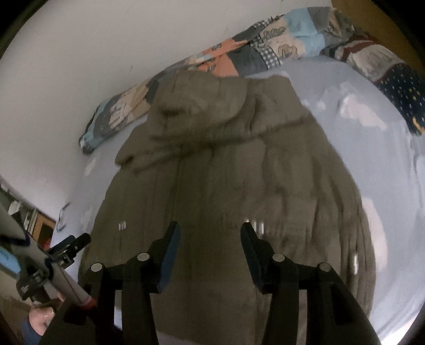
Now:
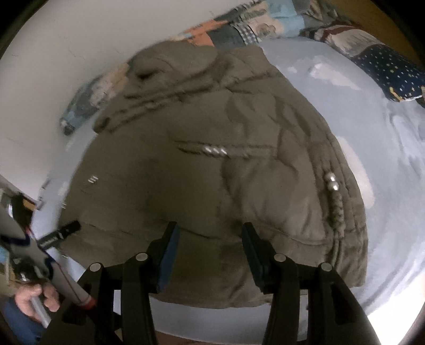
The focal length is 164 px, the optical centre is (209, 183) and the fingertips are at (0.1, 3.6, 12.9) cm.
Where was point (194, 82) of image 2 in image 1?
[224, 128]
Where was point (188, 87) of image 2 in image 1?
[218, 134]
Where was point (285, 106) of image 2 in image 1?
[322, 172]
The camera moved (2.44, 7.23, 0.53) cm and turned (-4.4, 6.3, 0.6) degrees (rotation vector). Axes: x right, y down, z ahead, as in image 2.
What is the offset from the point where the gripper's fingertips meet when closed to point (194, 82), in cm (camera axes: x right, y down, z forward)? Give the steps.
Same point in image 1: (224, 128)
Lens distortion: too large to triangulate
Depth ~ 25.7 cm
Right of the camera ~ -2.7 cm
Down from the camera ~ -18.3 cm
Offset = (right, down, depth) - fingertips = (-2.7, -18.3, 25.7) - (0.1, 3.6, 12.9) = (-2.8, -21.9, 12.8) cm
Between the fingers? no
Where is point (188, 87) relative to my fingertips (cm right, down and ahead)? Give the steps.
Same point in image 1: (218, 134)
Lens distortion: too large to triangulate
Depth ~ 25.9 cm
Right of the camera ~ -3.8 cm
Down from the camera ~ -17.3 cm
Offset = (right, down, depth) - fingertips = (-3.8, -17.3, 25.9) - (0.1, 3.6, 12.9) = (-3.9, -20.9, 13.0) cm
Between the fingers? no
